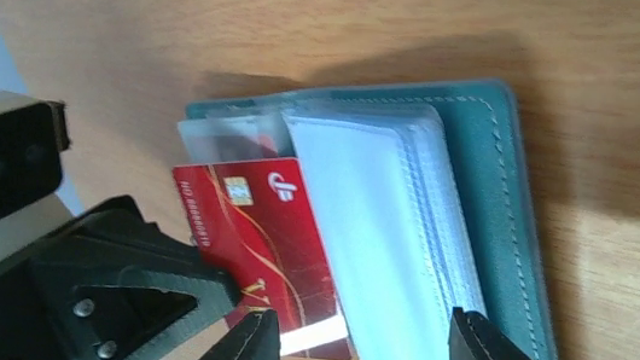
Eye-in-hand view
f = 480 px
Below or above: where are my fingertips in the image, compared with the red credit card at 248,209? below
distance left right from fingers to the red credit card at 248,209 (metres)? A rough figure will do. 0.04 m left
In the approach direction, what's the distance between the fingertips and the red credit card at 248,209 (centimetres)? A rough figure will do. about 7 cm
